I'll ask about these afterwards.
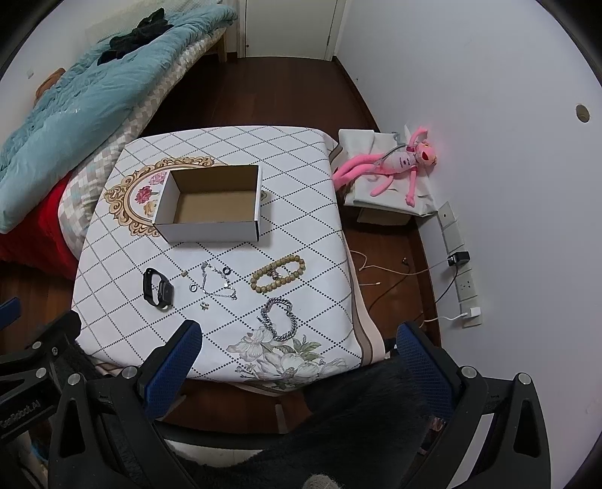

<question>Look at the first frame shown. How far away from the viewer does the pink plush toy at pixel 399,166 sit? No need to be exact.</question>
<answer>0.80 m.</answer>
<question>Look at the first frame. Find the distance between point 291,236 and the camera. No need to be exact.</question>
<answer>0.42 m.</answer>
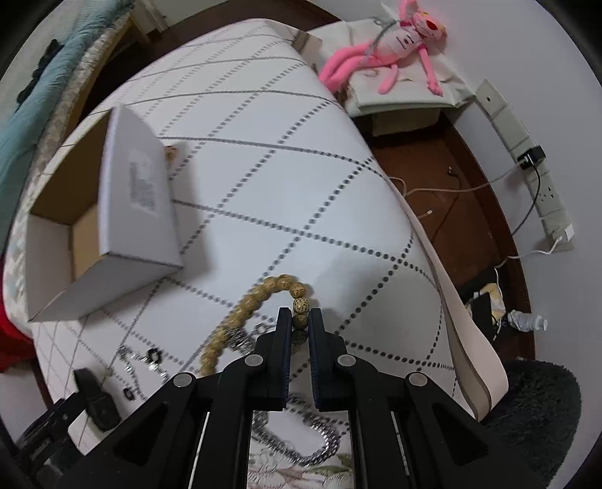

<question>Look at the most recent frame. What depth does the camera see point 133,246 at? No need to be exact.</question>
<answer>0.10 m.</answer>
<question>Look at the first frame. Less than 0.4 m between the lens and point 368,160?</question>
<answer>No.</answer>
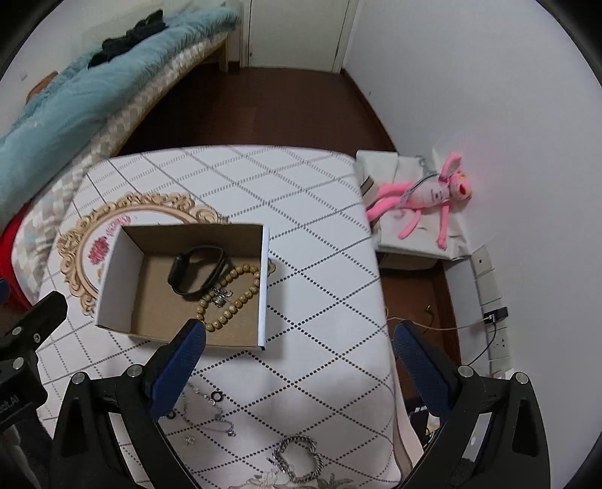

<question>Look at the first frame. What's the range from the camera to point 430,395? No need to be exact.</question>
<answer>0.07 m.</answer>
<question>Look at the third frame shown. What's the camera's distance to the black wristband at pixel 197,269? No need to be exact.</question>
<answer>0.27 m.</answer>
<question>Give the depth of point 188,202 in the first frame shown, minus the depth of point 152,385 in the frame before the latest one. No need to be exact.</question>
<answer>0.28 m.</answer>
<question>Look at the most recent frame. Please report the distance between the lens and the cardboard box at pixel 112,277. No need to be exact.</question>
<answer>0.19 m.</answer>
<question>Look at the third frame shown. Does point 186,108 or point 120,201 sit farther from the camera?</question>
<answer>Point 186,108.</answer>
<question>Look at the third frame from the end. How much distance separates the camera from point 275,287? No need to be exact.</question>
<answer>0.38 m.</answer>
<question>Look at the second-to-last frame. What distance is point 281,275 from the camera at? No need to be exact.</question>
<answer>0.14 m.</answer>
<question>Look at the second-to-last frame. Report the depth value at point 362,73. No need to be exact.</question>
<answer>0.44 m.</answer>
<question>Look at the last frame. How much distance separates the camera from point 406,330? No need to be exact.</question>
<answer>0.09 m.</answer>
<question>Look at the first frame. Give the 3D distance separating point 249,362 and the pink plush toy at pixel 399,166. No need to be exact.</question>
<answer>0.84 m.</answer>
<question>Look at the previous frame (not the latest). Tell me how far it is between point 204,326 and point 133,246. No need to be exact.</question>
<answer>0.07 m.</answer>
